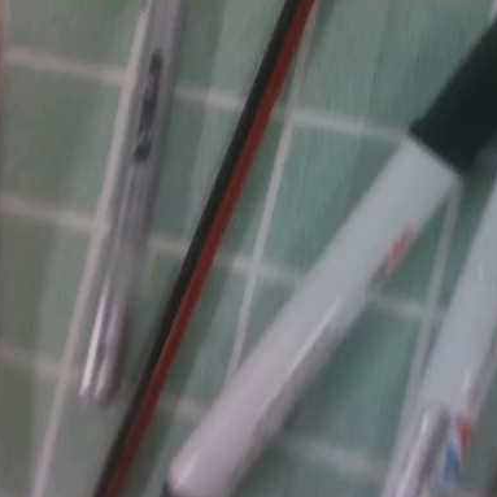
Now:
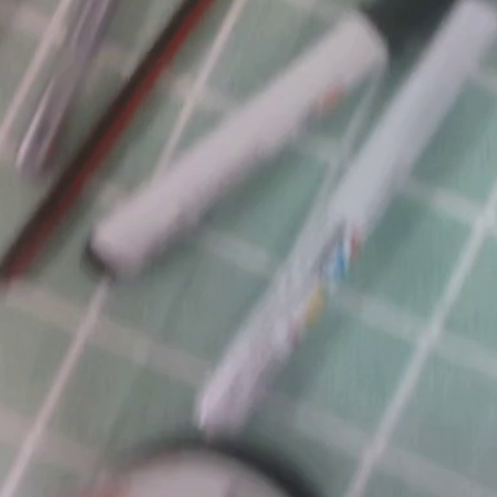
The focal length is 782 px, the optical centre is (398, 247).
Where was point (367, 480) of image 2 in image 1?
out of view
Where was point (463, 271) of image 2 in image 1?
out of view
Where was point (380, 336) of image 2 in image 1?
out of view
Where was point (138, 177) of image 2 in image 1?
[218, 376]
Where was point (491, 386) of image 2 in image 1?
out of view
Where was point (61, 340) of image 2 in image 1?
out of view
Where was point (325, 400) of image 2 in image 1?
out of view
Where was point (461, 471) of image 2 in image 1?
out of view
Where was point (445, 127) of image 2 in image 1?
out of view
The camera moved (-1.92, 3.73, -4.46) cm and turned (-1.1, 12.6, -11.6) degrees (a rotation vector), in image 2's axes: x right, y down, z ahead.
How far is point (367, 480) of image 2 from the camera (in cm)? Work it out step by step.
Same point in image 1: out of view, so can't triangulate
Estimated depth ≈ 23.8 cm
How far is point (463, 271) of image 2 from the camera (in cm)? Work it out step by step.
Same point in image 1: out of view, so can't triangulate
Estimated depth ≈ 23.7 cm
